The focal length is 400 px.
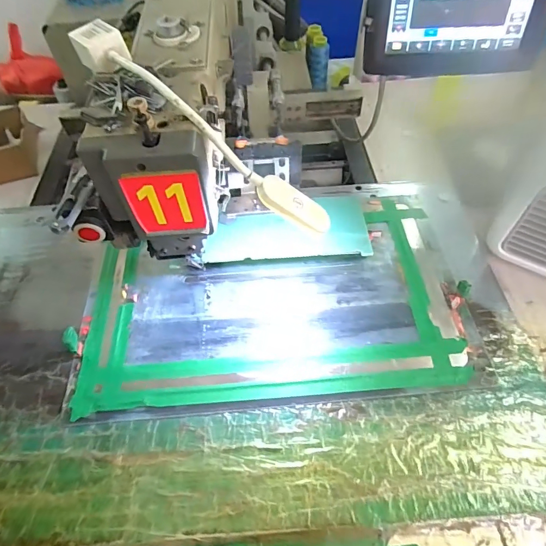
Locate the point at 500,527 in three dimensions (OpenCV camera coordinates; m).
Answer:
(0.211, 0.237, 0.368)

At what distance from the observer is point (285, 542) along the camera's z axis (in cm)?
36.8

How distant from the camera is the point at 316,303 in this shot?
50.2 cm

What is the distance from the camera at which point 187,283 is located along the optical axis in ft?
1.731

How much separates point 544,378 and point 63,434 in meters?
0.531

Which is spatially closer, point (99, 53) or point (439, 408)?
point (99, 53)

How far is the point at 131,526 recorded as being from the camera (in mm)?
372

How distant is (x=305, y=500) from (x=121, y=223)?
1.084ft

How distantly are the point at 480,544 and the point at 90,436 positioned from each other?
39.5cm

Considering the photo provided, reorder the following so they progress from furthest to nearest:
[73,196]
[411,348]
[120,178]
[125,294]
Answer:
[125,294] > [411,348] > [73,196] > [120,178]

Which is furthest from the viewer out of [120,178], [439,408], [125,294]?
[125,294]

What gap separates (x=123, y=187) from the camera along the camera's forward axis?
1.137 ft

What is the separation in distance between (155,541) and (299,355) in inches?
9.00

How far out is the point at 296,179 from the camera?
56.5cm

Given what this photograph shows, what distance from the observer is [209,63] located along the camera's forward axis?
0.412 metres

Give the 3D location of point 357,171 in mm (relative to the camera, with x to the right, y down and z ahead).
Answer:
(141, -170, 664)

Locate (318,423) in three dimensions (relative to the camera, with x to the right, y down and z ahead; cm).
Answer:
(4.8, 16.0, 41.9)

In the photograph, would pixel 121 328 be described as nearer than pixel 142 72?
No

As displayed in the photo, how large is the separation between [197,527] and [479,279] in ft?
1.439

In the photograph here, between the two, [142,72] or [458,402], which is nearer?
[142,72]

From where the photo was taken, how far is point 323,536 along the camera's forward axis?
0.368 meters

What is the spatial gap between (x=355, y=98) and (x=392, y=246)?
28.2cm

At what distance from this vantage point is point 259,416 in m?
0.428
